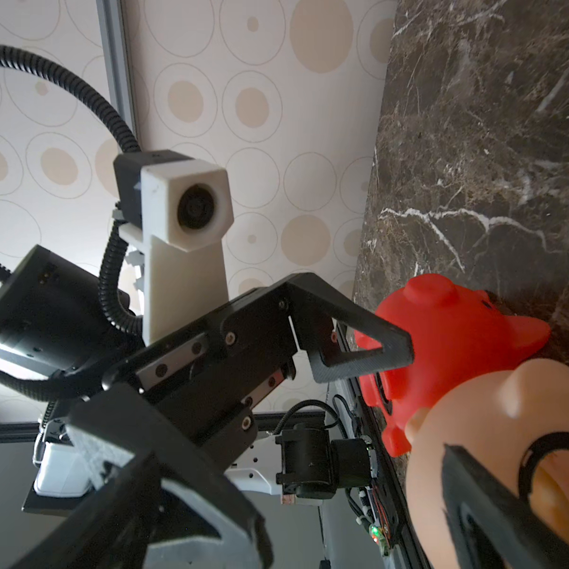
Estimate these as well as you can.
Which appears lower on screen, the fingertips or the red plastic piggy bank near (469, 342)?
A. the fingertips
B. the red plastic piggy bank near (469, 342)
A.

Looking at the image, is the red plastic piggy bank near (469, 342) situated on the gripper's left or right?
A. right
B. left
A.

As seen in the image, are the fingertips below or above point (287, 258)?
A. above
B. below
B.

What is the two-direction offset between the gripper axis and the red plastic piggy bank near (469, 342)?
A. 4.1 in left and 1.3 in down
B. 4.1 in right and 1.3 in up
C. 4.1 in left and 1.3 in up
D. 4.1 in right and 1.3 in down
D.

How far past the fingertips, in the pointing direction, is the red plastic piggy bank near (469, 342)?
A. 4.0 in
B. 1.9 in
A.

